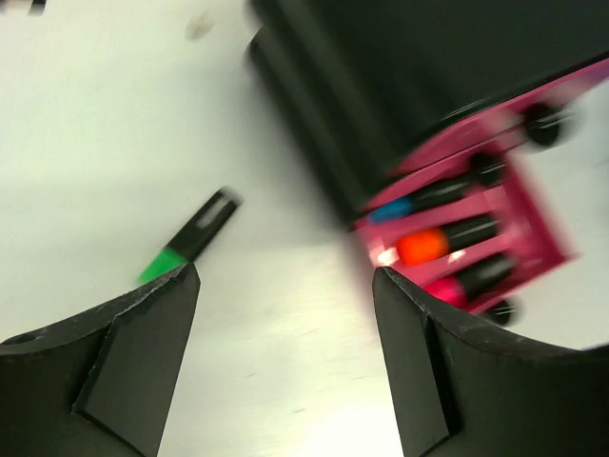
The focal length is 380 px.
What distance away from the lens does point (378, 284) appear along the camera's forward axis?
5.64 inches

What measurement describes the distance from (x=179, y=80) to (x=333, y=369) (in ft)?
1.028

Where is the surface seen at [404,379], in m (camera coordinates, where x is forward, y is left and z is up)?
(0.106, -0.031, -0.042)

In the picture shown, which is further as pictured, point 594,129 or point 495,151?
point 594,129

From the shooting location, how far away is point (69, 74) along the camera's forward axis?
361 millimetres

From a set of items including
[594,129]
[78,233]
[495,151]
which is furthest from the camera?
[594,129]

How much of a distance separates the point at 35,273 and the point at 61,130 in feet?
0.440

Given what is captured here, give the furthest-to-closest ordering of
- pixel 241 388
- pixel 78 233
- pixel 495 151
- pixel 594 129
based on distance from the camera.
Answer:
pixel 594 129
pixel 78 233
pixel 241 388
pixel 495 151

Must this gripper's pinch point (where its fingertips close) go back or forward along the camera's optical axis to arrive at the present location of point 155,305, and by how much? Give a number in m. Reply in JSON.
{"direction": "back", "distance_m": 0.041}

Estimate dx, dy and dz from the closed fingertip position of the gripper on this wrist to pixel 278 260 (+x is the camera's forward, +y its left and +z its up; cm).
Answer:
(18.2, 1.2, -0.8)

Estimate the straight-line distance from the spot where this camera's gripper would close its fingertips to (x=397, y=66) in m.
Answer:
0.123

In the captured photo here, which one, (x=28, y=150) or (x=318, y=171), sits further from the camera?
(x=28, y=150)

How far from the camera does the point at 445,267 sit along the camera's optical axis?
0.342 m

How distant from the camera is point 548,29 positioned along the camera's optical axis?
206 millimetres

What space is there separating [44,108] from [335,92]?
289 millimetres

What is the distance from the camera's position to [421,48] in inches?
7.48

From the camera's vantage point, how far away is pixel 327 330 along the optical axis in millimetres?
318

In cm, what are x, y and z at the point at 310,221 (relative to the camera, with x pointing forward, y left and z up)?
(34.7, -1.2, 1.0)

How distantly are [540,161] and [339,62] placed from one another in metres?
0.314

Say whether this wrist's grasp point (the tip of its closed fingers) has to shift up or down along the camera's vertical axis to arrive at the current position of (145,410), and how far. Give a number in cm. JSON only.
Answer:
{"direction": "down", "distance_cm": 3.3}

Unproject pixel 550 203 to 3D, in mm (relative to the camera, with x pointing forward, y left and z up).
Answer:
(391, -268, 30)

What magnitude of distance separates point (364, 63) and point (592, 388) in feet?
0.622

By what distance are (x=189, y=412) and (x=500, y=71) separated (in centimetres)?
30.5

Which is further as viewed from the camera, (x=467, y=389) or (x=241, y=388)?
(x=241, y=388)

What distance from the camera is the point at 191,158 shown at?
1.150 ft

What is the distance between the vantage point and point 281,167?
0.360 m

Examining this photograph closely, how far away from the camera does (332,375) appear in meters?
0.307
